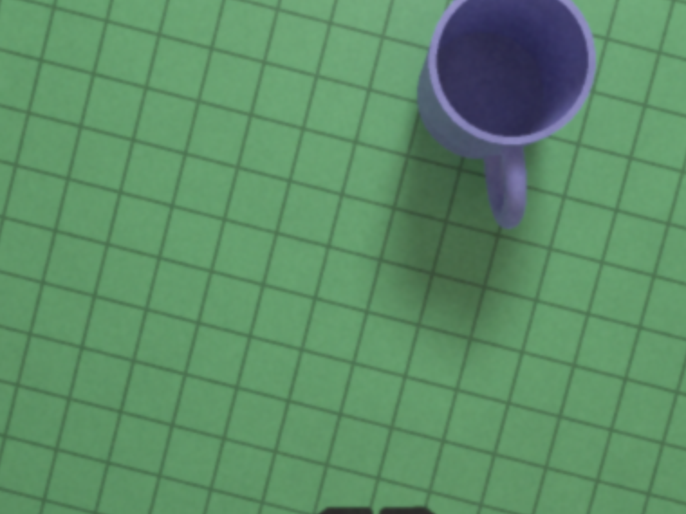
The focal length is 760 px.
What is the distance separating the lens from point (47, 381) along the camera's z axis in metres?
0.42

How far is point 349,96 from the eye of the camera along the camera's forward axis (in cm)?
40.4

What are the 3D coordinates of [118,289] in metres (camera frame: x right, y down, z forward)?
(-0.122, 0.017, 0.415)

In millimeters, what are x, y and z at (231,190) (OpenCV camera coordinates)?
(-60, -36, 409)

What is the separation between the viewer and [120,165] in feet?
1.35

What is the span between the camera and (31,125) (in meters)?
0.41

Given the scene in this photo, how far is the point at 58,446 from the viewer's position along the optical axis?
1.381 feet

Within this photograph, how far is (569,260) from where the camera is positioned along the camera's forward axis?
40.4cm

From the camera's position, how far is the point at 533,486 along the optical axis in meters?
0.41

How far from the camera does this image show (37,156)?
1.352 ft
